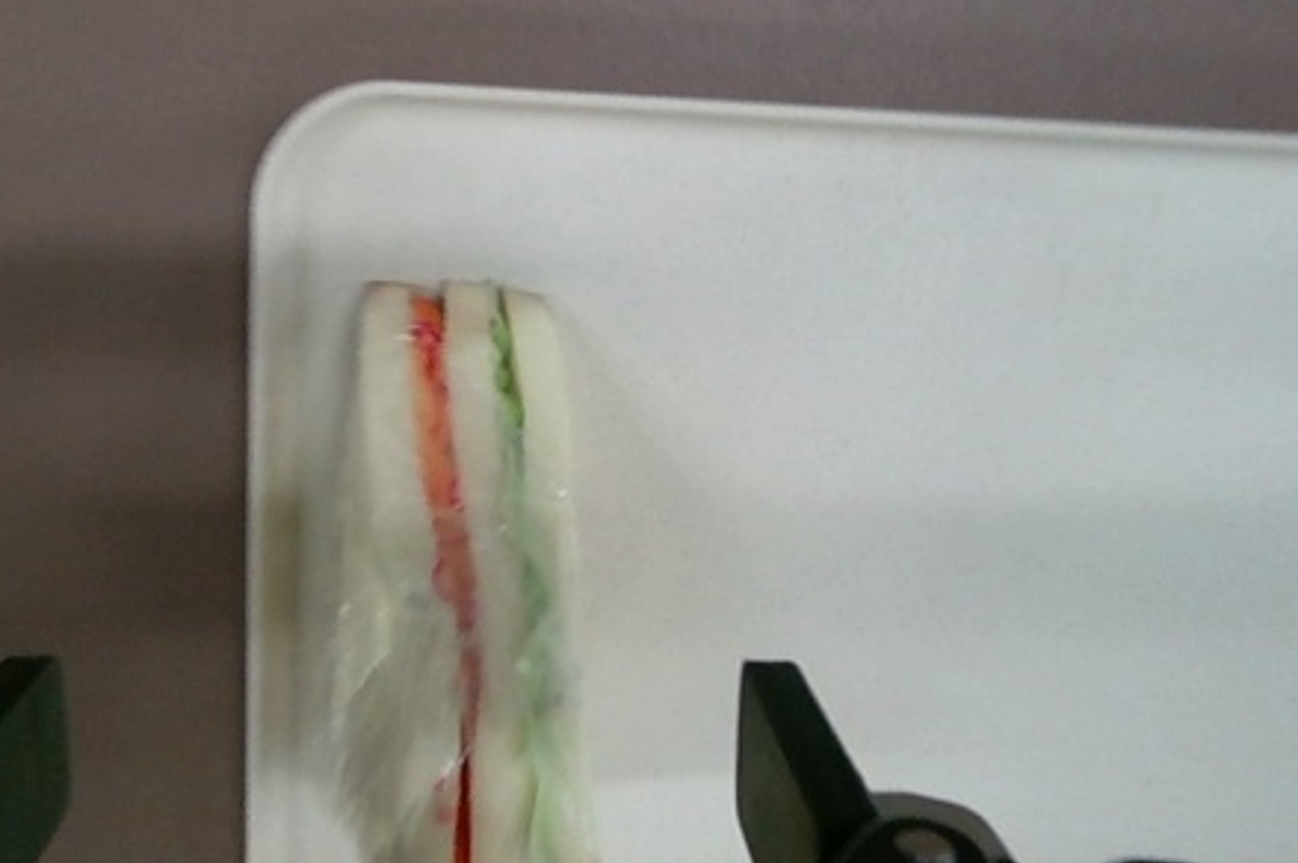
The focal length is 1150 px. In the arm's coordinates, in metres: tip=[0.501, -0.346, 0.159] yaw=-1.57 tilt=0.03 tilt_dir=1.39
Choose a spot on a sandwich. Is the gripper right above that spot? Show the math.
Sandwich: at (468, 607)
Where the gripper would land: (454, 459)
Gap right in the picture: about 0.004 m
Gap up in the picture: about -0.028 m
Picture right, in the arm's axes = (cos(yaw), sin(yaw)) = (cos(-1.57), sin(-1.57)) = (0.001, -1.000)
Picture up, in the arm's axes = (-sin(yaw), cos(yaw)) = (1.000, 0.001)
Move = gap right * picture right + gap up * picture up = 0.004 * (0.001, -1.000) + (-0.028) * (1.000, 0.001) = (-0.028, -0.004) m
Target = tip + move = (0.501, -0.346) + (-0.028, -0.004) = (0.473, -0.350) m
Distance to move = sqrt((-0.028)^2 + (-0.004)^2) = 0.028 m
Lined up (within 0.02 m)? 0.028 >= 0.02, so no
